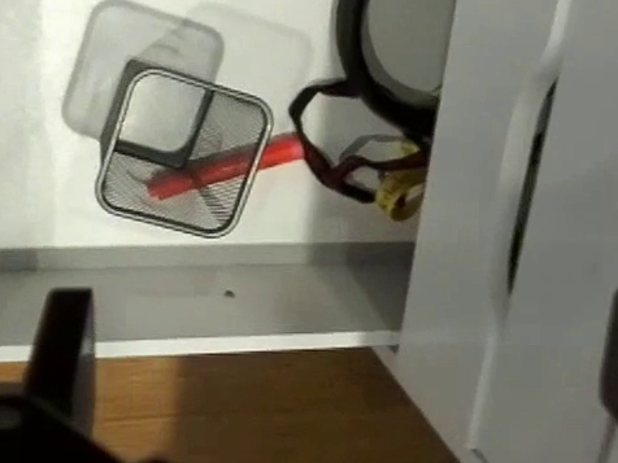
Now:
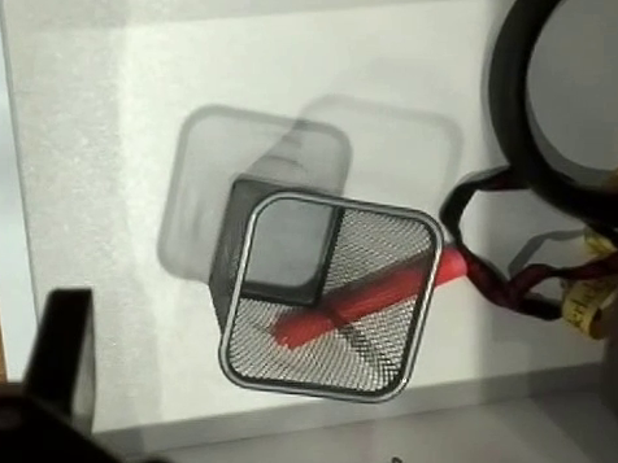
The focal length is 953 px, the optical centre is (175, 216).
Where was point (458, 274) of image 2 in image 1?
[297, 157]
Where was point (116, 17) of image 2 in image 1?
out of view
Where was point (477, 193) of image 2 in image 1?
[318, 95]
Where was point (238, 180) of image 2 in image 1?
[131, 61]
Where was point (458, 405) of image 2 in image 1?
[288, 262]
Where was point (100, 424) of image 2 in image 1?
[3, 242]
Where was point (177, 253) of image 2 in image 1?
[77, 113]
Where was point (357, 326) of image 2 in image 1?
[212, 187]
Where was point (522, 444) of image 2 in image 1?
[325, 291]
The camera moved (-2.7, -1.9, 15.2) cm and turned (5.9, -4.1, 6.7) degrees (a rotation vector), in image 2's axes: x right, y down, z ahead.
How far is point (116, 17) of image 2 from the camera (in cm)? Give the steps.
Match in image 1: out of view, so can't triangulate
Depth ~ 50.7 cm
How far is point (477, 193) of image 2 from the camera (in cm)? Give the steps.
Match in image 1: (318, 95)
Lens distortion: small
Corrected for the turn = (318, 95) rotated by (-5.9, 4.1, -6.7) degrees = (377, 173)
Shift in x = 377 - 477 = -100 px
Pixels from centre = 377 - 175 = 202 px
Depth = (focal length * move right - pixels from centre * move ahead) / shift = (953 * (-2.7) - 202 * 15.2) / (-100) = (-2573.1 - 3070.4) / (-100) = -5643.5 / (-100) = 56.4 cm
